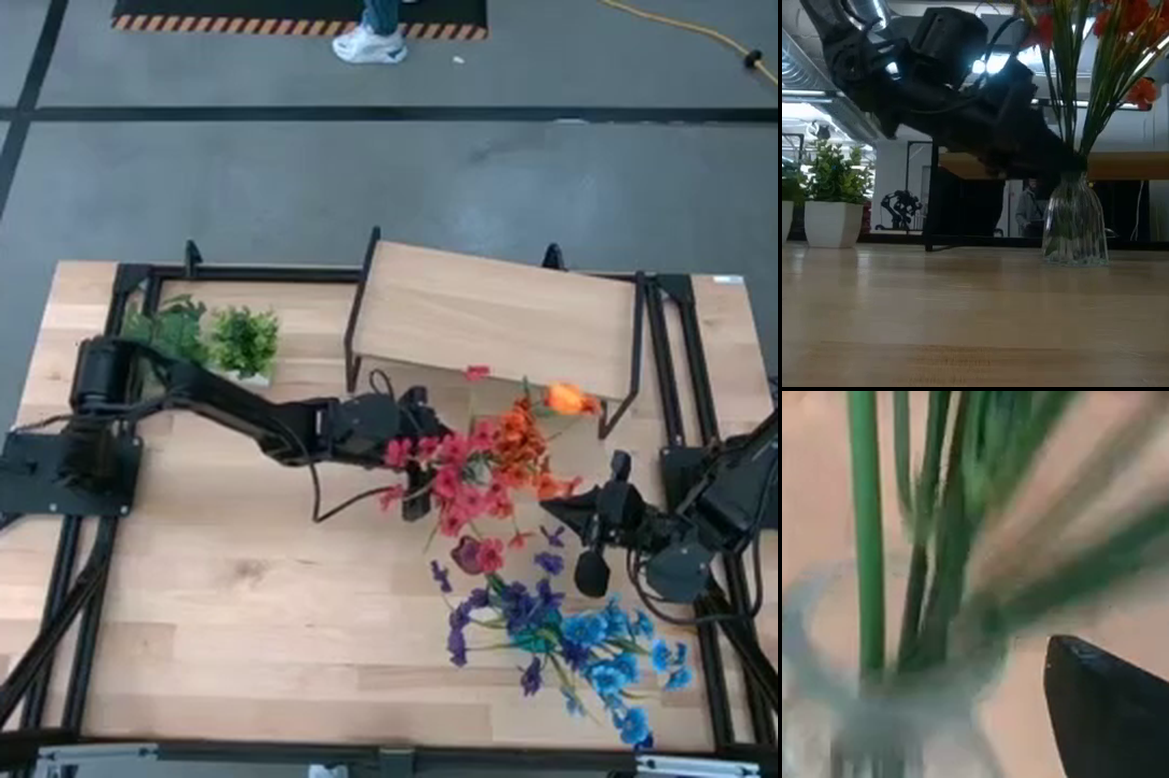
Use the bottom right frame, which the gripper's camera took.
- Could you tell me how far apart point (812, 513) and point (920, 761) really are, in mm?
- 134 mm
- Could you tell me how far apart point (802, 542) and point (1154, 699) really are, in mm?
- 214 mm
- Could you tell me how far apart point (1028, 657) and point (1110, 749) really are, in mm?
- 159 mm
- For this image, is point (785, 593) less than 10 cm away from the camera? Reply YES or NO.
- NO
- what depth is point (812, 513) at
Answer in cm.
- 28.6 cm
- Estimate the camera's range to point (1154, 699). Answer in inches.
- 3.3 in
